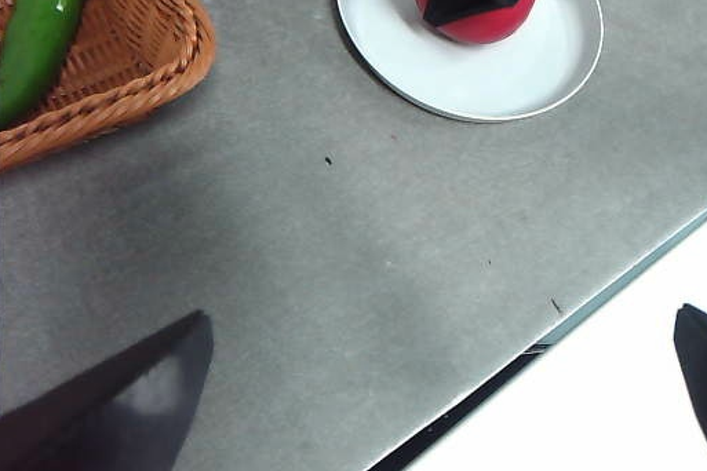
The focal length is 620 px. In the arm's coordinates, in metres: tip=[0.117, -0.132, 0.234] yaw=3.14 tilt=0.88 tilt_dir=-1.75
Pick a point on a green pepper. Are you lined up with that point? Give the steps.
Green pepper: pixel (44, 8)
Spot straight below the gripper: (361, 445)
Offset right in the image ≈ -0.181 m
Offset up in the image ≈ 0.205 m
Image right, in the arm's axes = (cos(yaw), sin(yaw)) = (cos(3.14), sin(3.14)) = (-1.000, 0.002)
Image up, in the arm's axes = (-sin(yaw), cos(yaw)) = (-0.002, -1.000)
Move = offset right × image right + offset up × image up = -0.181 × (-1.000, 0.002) + 0.205 × (-0.002, -1.000) = (0.181, -0.205) m
New position = tip + move = (0.117, -0.132) + (0.181, -0.205) = (0.298, -0.337) m
Length of the move = √(0.181² + (-0.205)²) = 0.273 m
Lined up (within 0.02 m)? 0.273 ≥ 0.02, so no
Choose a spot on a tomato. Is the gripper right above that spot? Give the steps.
Tomato: pixel (511, 11)
Spot straight below the gripper: (361, 445)
Offset right in the image ≈ 0.075 m
Offset up in the image ≈ 0.243 m
Image right, in the arm's axes = (cos(yaw), sin(yaw)) = (cos(3.14), sin(3.14)) = (-1.000, 0.002)
Image up, in the arm's axes = (-sin(yaw), cos(yaw)) = (-0.002, -1.000)
Move = offset right × image right + offset up × image up = 0.075 × (-1.000, 0.002) + 0.243 × (-0.002, -1.000) = (-0.075, -0.243) m
New position = tip + move = (0.117, -0.132) + (-0.075, -0.243) = (0.042, -0.375) m
Length of the move = √((-0.075)² + (-0.243)²) = 0.254 m
Lined up (within 0.02 m)? 0.254 ≥ 0.02, so no
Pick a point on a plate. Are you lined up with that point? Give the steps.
Plate: pixel (463, 76)
Spot straight below the gripper: (361, 445)
Offset right in the image ≈ 0.053 m
Offset up in the image ≈ 0.223 m
Image right, in the arm's axes = (cos(yaw), sin(yaw)) = (cos(3.14), sin(3.14)) = (-1.000, 0.002)
Image up, in the arm's axes = (-sin(yaw), cos(yaw)) = (-0.002, -1.000)
Move = offset right × image right + offset up × image up = 0.053 × (-1.000, 0.002) + 0.223 × (-0.002, -1.000) = (-0.053, -0.223) m
New position = tip + move = (0.117, -0.132) + (-0.053, -0.223) = (0.064, -0.355) m
Length of the move = √((-0.053)² + (-0.223)²) = 0.229 m
Lined up (within 0.02 m)? 0.229 ≥ 0.02, so no
